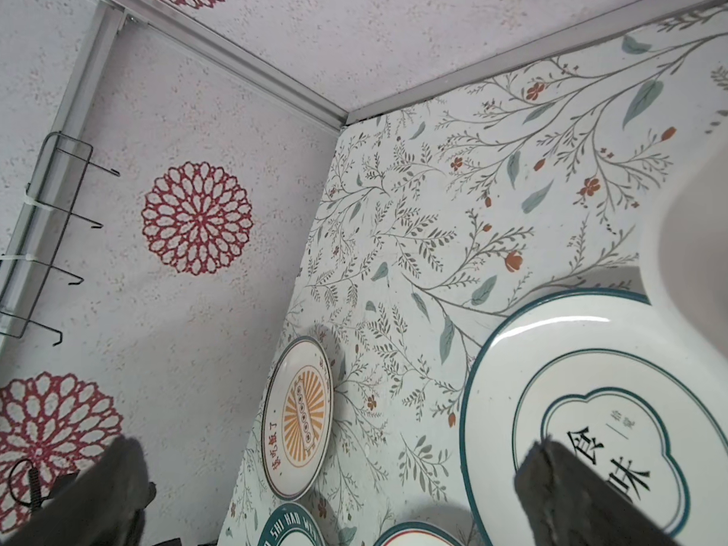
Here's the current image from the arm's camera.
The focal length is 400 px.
The z-distance from the camera to the clover plate at (641, 447) is 8.6 in.
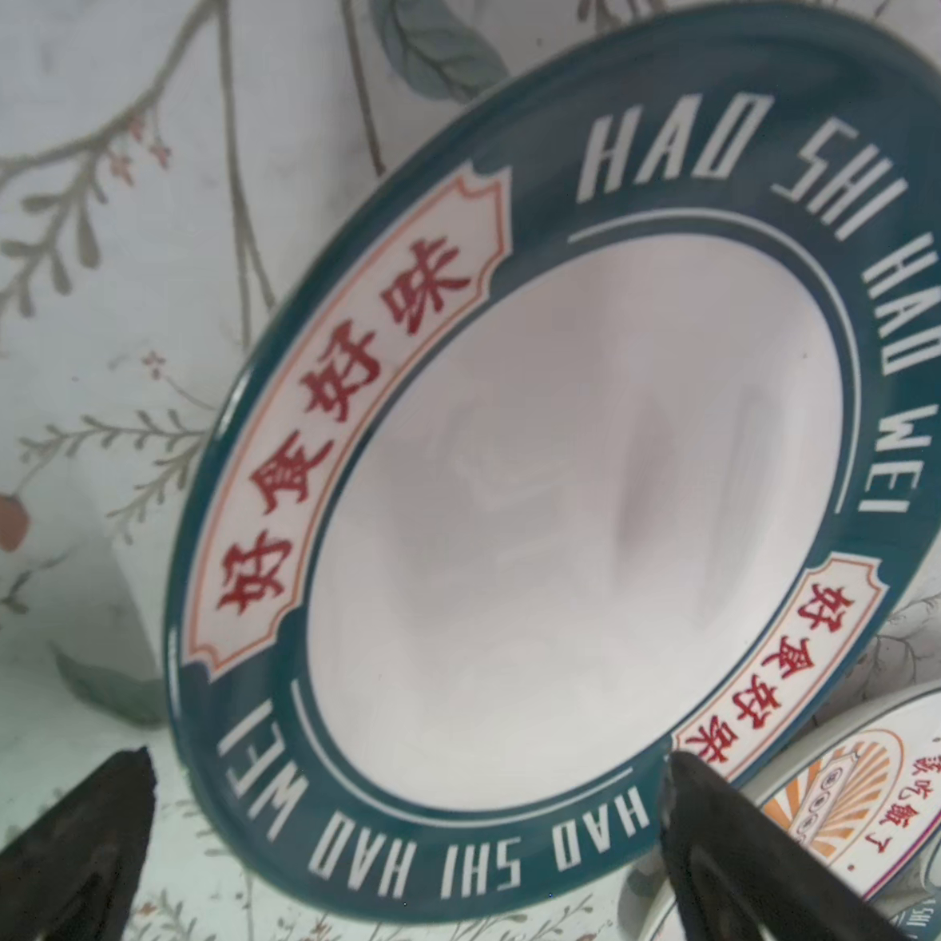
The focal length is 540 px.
The z-distance from the camera to the teal plate at (553, 498) is 4.2 in.
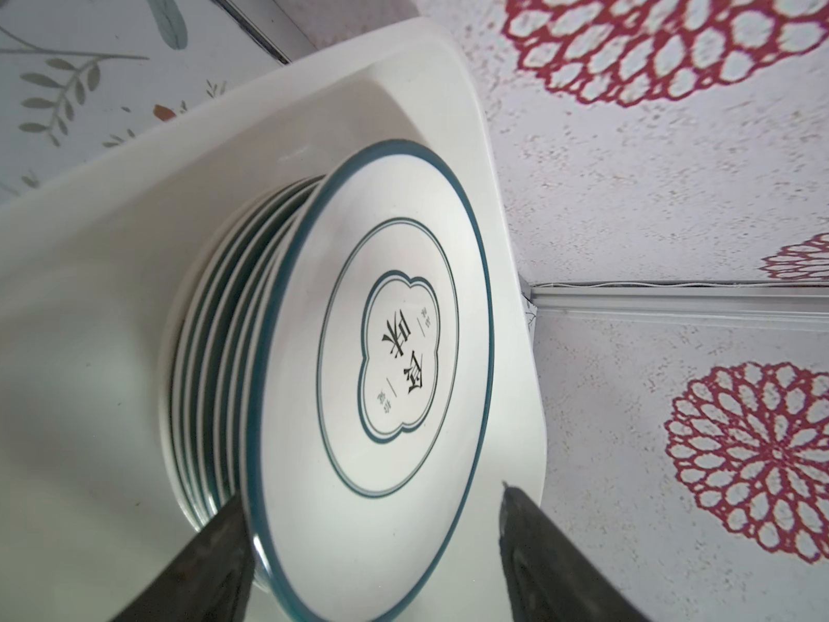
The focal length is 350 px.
The z-distance from the camera to the top plate at (396, 377) is 6.4 in.
